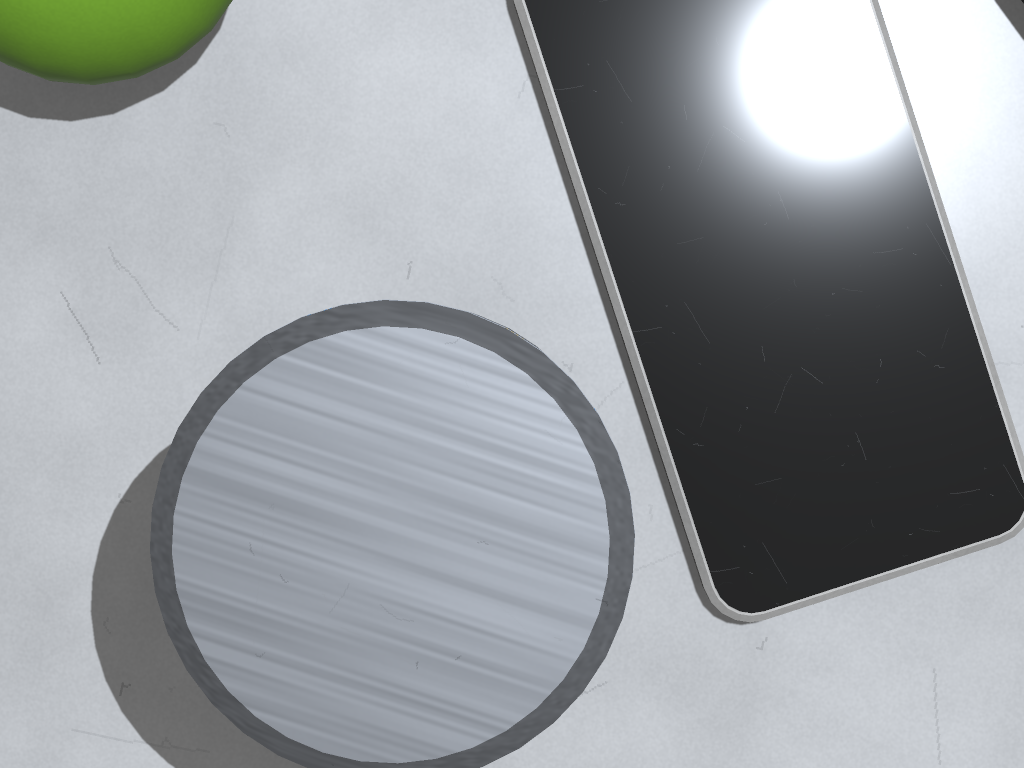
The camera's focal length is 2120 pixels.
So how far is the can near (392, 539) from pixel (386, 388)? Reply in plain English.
23 mm

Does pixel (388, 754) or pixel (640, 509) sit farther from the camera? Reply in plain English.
That's pixel (640, 509).

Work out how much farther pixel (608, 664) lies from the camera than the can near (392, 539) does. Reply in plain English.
111 mm farther.

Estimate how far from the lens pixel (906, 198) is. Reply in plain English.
Maybe 419 mm.

